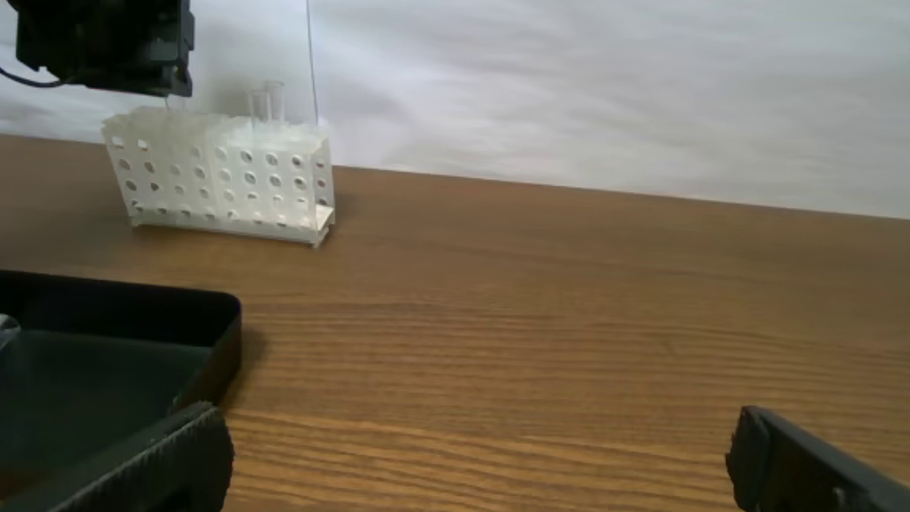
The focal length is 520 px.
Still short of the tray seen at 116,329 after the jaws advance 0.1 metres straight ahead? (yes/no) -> yes
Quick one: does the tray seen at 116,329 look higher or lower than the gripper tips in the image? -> higher
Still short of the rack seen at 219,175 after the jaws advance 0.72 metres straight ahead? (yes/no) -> no
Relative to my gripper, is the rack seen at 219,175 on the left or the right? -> left
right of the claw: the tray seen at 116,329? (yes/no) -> no
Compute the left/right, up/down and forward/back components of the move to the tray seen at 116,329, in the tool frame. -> left by 0.245 metres, down by 0.120 metres, forward by 0.207 metres
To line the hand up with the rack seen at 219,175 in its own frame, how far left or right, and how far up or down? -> left by 0.226 metres, down by 0.059 metres
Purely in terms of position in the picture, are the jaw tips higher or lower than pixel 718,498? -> higher
